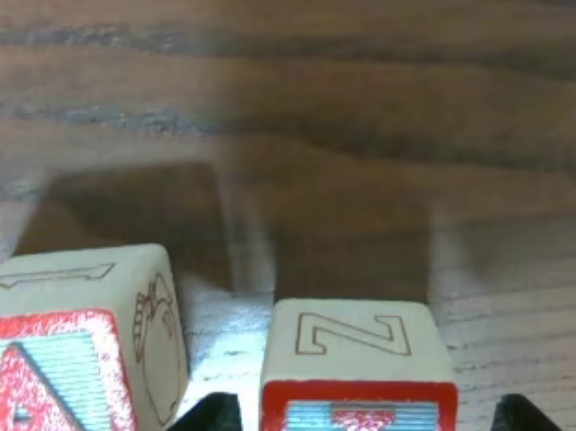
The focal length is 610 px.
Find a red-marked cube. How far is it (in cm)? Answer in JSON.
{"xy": [359, 383], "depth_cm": 8.8}
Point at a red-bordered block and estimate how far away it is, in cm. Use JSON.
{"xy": [15, 376], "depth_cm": 8.4}
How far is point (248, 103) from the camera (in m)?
0.107
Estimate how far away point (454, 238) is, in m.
0.116
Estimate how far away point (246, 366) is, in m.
0.119
